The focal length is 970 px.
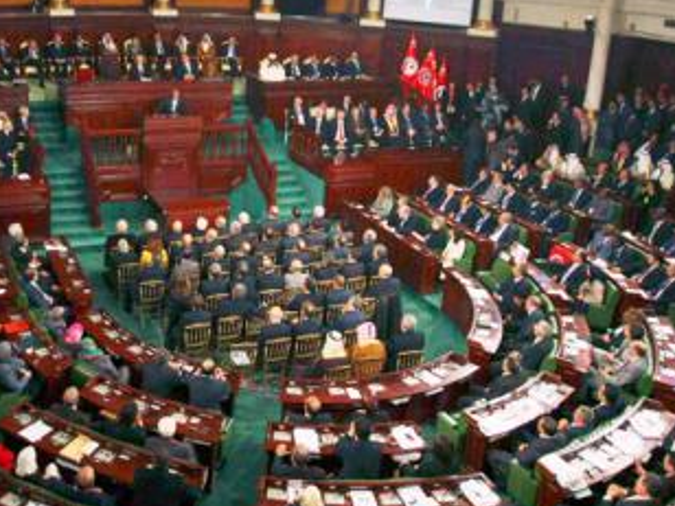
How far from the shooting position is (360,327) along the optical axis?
13238mm

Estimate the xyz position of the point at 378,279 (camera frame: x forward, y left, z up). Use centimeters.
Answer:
(1608, -62, -41)

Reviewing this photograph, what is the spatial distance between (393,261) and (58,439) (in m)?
9.16

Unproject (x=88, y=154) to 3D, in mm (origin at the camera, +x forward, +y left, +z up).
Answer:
(18992, 5007, 1976)

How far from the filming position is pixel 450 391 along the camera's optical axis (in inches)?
480

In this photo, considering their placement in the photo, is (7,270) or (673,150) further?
(673,150)

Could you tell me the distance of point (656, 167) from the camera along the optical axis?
20.1 metres

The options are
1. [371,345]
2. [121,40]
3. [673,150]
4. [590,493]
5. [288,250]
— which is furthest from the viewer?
[121,40]

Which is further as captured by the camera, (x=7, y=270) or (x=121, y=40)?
(x=121, y=40)

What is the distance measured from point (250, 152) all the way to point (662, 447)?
12.1 m

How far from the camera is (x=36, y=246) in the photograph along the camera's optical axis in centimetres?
1547

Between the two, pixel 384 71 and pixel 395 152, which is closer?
pixel 395 152

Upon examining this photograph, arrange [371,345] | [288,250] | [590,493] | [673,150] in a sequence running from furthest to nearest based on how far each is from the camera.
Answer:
[673,150] > [288,250] > [371,345] > [590,493]

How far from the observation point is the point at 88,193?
1870cm

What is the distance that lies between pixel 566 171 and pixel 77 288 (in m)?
10.8

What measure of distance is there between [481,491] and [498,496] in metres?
0.17

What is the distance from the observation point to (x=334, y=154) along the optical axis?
20858mm

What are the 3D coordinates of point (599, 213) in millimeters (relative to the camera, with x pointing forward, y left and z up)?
(17951, -4550, 729)

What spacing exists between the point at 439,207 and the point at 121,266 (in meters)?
6.76

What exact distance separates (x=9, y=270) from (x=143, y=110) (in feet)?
26.4

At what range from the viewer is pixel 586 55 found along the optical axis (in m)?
23.9

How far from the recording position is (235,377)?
11.7 metres

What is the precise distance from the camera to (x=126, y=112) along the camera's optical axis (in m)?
20.8
